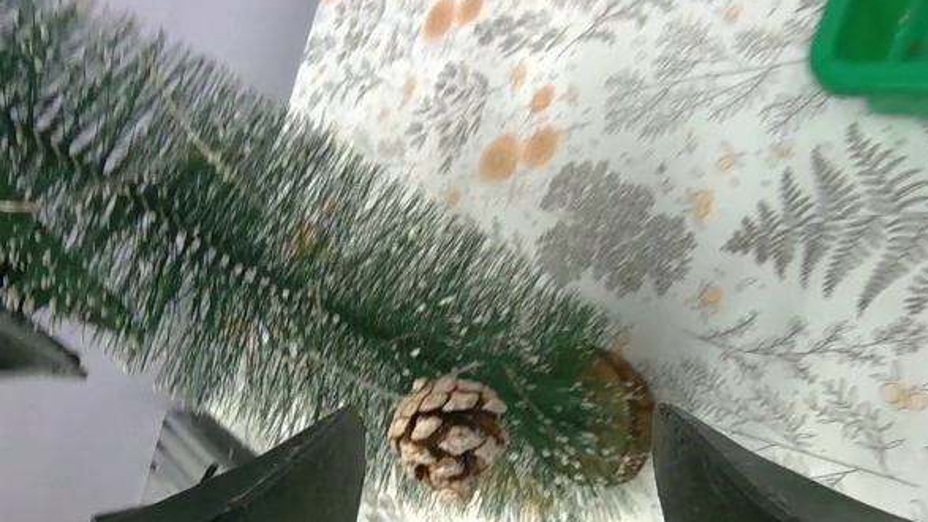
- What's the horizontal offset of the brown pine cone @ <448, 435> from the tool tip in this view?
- left by 0.7 inches
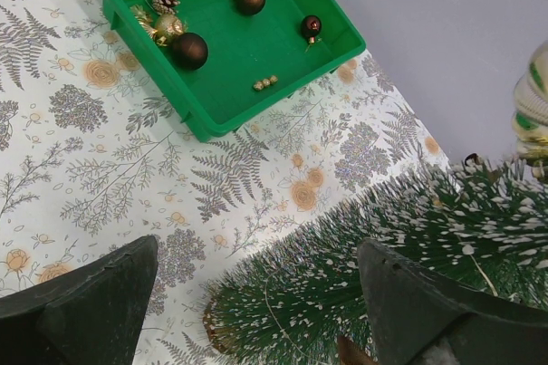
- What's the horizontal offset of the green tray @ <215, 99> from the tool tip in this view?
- left by 2.5 inches
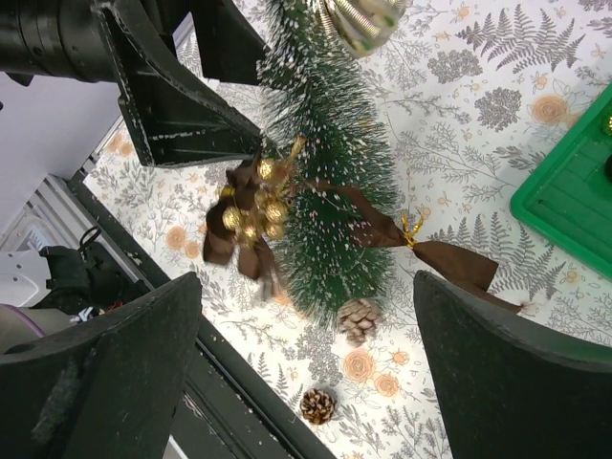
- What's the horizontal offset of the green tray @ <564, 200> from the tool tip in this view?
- right by 12.3 inches
